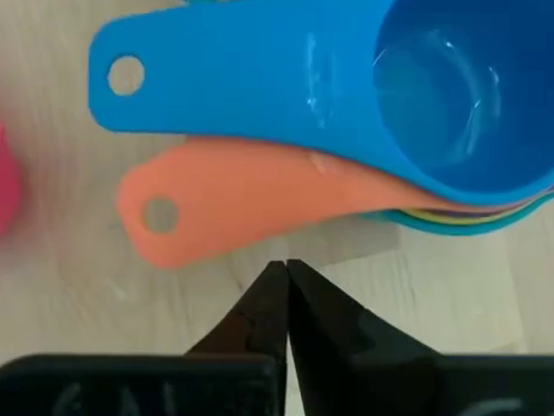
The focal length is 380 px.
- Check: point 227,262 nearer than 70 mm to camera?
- No
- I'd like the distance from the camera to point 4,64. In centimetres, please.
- Point 4,64 sits about 14.2 cm away.
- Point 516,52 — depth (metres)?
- About 0.103 m.
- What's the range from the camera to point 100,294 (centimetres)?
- Estimated at 14.4 cm.
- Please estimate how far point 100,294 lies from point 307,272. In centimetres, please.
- Roughly 9.1 cm.
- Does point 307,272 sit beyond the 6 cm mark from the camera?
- Yes
